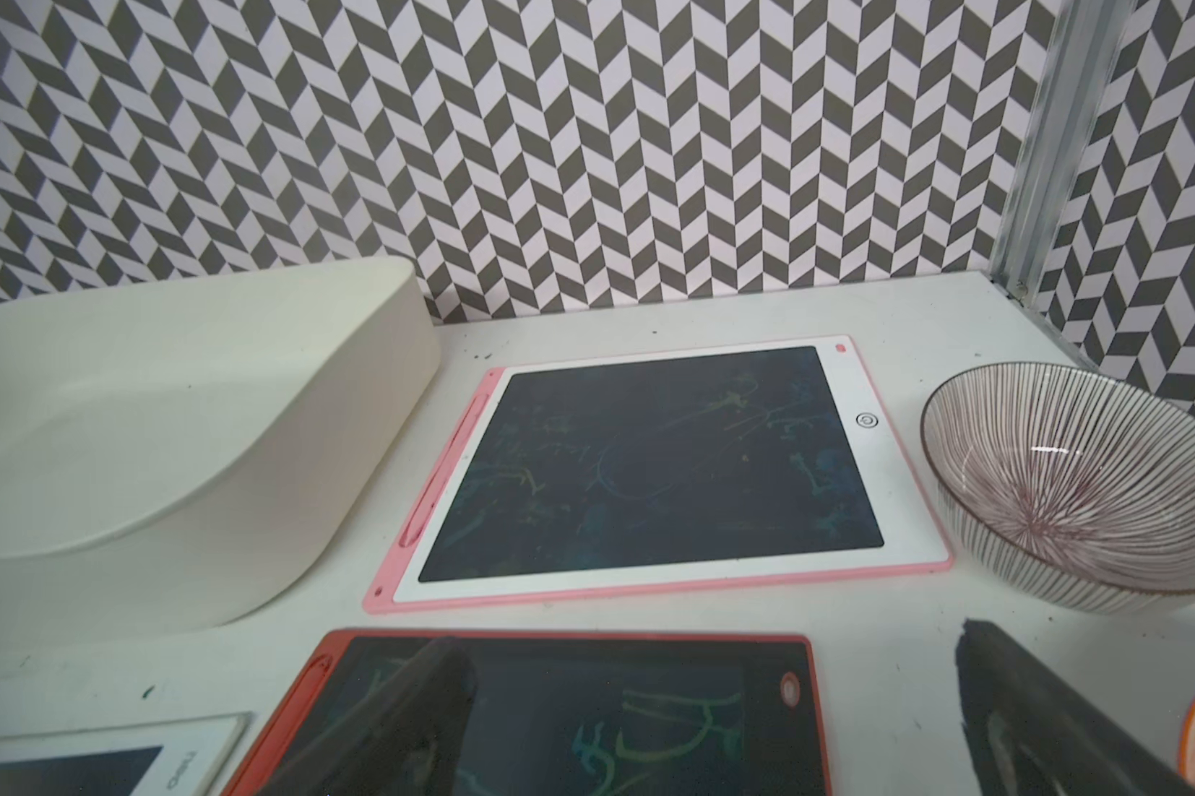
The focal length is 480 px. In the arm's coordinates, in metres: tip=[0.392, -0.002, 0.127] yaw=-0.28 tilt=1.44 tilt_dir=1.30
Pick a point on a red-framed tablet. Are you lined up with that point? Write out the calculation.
Red-framed tablet: pixel (592, 716)
Spot straight below the gripper: below the image
Offset right in the image ~ -0.041 m
Offset up in the image ~ 0.037 m
Image right, in the arm's axes = (cos(yaw), sin(yaw)) = (cos(-0.28), sin(-0.28)) = (0.961, -0.276)
Image up, in the arm's axes = (-sin(yaw), cos(yaw)) = (0.276, 0.961)
Move = offset right * image right + offset up * image up = -0.041 * (0.961, -0.276) + 0.037 * (0.276, 0.961) = (-0.029, 0.047) m
Target = tip + move = (0.392, -0.002) + (-0.029, 0.047) = (0.363, 0.045) m
Distance to move = sqrt((-0.029)**2 + 0.047**2) = 0.055 m
Lined up (within 0.02 m)? 0.055 >= 0.02, so no
